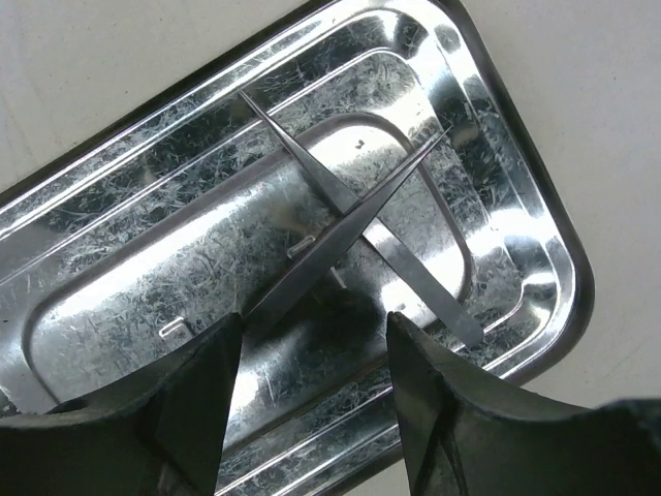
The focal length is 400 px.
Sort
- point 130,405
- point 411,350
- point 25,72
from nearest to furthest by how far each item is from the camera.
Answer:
point 130,405, point 411,350, point 25,72

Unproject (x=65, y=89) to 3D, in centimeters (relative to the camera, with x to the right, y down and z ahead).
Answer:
(-9.6, -5.7, 14.1)

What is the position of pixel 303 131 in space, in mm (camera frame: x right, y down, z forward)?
(-13, -44, 149)

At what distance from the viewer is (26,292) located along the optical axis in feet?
0.490

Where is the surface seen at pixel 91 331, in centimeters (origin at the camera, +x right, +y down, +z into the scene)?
(-9.5, 3.1, 15.3)

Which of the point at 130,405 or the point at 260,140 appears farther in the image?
the point at 260,140

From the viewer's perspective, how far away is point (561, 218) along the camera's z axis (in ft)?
0.513

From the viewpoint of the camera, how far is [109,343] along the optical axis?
155 millimetres

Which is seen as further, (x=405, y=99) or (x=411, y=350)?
(x=405, y=99)

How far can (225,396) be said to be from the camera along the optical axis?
12.3 cm

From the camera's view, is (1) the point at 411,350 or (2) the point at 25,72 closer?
(1) the point at 411,350

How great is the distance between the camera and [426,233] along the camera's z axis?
6.19 inches

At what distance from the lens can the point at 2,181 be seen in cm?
14.4

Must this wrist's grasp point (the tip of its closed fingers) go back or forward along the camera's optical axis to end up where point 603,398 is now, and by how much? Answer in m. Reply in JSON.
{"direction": "forward", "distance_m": 0.028}

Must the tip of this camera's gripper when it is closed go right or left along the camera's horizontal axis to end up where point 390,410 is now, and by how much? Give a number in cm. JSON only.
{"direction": "right", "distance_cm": 3.0}

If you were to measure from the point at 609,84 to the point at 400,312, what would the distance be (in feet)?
0.396

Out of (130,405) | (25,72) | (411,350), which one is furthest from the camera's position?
(25,72)

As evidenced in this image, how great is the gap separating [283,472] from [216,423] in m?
0.071

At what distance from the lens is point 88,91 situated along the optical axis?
14.2 cm

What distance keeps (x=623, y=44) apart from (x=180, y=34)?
16.6 centimetres

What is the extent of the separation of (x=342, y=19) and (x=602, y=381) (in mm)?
184

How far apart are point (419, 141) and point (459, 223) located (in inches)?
1.39

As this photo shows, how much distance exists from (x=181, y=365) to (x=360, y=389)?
0.090m

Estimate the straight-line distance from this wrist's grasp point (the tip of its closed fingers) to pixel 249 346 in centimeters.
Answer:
3.2

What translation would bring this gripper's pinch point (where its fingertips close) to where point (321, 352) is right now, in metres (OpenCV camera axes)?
(0.002, 0.016, 0.014)

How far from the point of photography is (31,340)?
152mm

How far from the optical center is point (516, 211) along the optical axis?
0.157 m
